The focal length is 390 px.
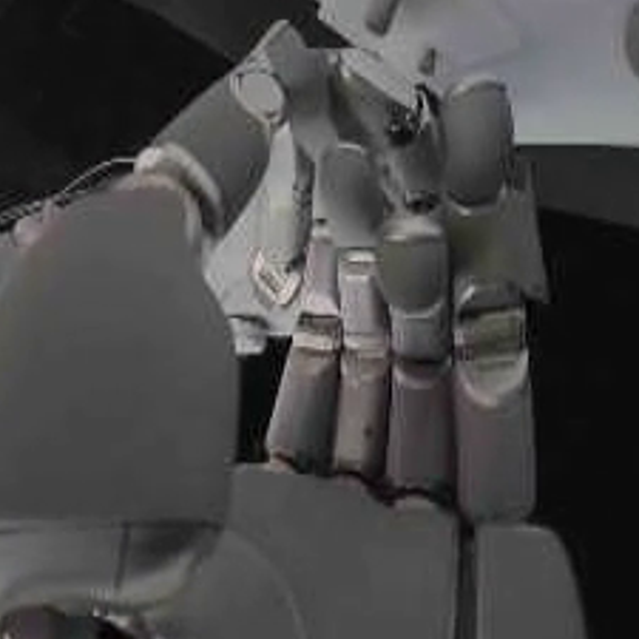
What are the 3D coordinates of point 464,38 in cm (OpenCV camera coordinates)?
(10.7, -15.1, 23.2)

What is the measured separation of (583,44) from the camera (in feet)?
0.586

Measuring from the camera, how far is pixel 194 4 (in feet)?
1.459

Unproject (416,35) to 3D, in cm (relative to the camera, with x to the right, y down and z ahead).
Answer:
(7.9, -16.7, 25.7)

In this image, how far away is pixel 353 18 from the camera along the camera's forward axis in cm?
27.8

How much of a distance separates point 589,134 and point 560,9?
125 millimetres

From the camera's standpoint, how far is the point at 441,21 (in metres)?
0.227

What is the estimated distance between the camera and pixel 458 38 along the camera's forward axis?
235 millimetres

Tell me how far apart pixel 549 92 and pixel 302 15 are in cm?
25.1

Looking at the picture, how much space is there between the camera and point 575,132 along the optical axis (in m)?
0.267

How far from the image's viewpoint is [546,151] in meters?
0.337

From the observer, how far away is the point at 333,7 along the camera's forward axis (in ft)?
0.919

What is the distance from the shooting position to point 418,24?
24.2 centimetres

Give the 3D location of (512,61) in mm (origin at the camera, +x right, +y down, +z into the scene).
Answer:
(145, -142, 238)
